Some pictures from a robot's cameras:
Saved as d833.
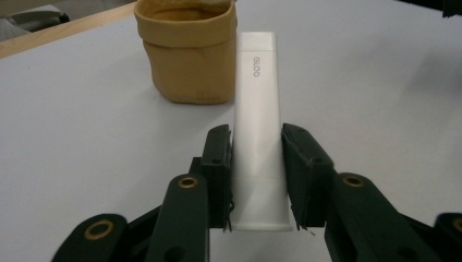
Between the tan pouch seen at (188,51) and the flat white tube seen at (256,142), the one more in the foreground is the flat white tube.
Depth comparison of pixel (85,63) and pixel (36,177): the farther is pixel (85,63).
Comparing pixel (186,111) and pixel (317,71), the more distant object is pixel (317,71).
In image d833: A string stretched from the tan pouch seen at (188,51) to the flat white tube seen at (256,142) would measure 11.9 centimetres.
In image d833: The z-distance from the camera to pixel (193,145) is 18.8 centimetres.
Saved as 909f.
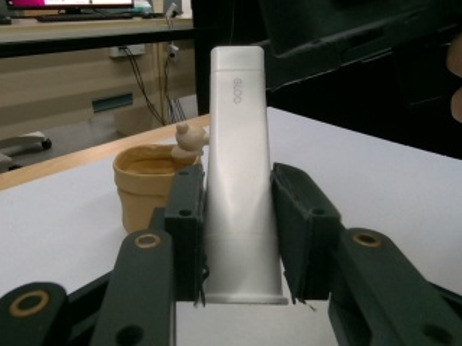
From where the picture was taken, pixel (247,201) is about 8.5 centimetres away.
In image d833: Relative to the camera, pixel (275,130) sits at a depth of 8.7 centimetres.
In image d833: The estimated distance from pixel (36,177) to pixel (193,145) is 11.3 centimetres.
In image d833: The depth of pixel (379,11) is 36.8 centimetres.
